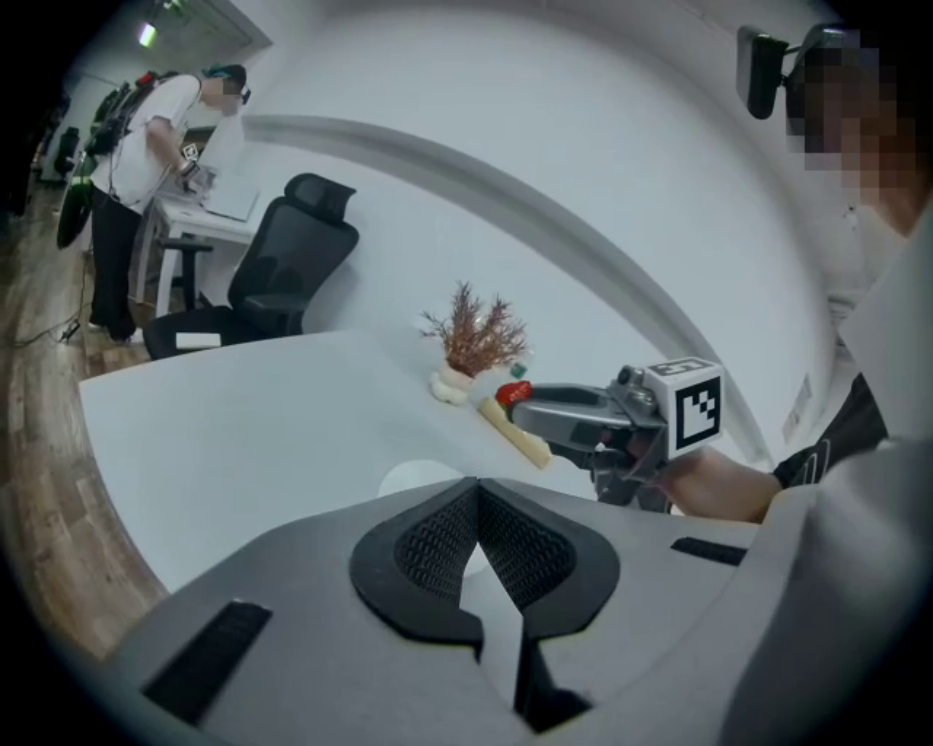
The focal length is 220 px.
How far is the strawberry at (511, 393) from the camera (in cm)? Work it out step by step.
Actual size: about 3.7 cm
Opposite edges: (498, 401), (531, 383)
Size in pixels = sqrt((531 - 498)^2 + (401 - 383)^2) = 38 px
Distance = focal length * actual size / size in pixels = 220 * 3.7 / 38 = 21.4 cm
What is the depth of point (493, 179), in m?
0.724
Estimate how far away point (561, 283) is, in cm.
86.2
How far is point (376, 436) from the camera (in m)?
0.286
